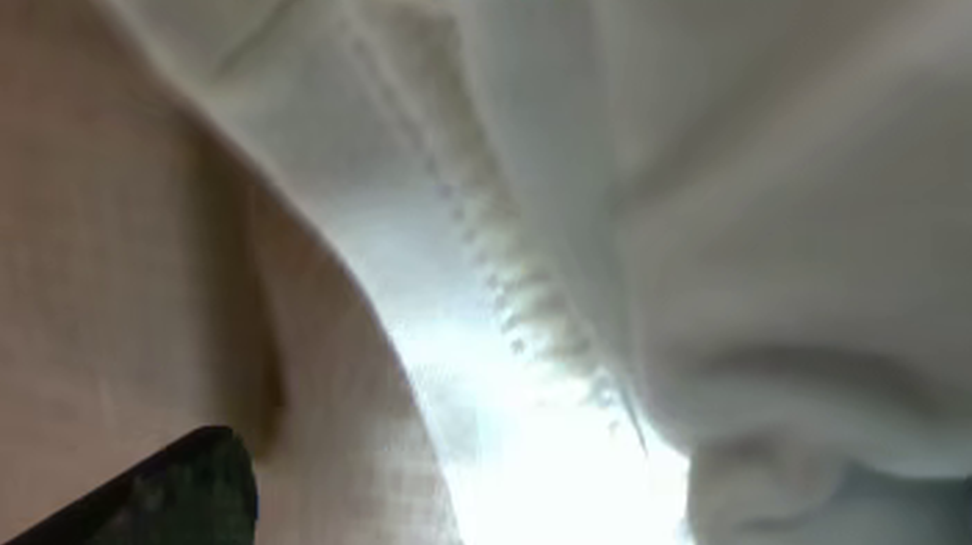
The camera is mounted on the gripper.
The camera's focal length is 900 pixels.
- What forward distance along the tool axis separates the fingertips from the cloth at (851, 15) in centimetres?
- 0.8cm
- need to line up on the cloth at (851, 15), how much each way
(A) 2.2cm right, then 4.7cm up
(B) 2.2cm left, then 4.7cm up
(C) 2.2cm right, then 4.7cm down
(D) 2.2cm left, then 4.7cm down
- A
